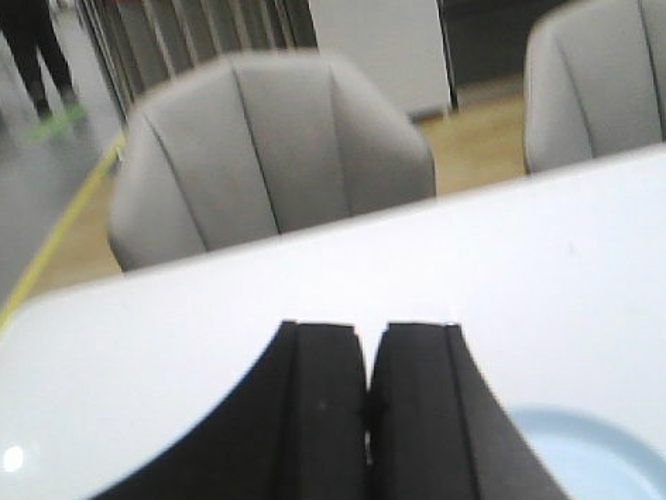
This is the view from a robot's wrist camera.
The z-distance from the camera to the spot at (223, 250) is 113 cm.
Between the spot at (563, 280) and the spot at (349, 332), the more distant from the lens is the spot at (563, 280).
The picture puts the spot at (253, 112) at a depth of 113 cm.
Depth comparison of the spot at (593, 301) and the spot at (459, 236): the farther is the spot at (459, 236).
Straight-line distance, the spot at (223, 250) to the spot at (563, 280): 62 cm.
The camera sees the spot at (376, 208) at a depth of 110 cm.
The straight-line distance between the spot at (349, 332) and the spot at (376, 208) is 100 cm.
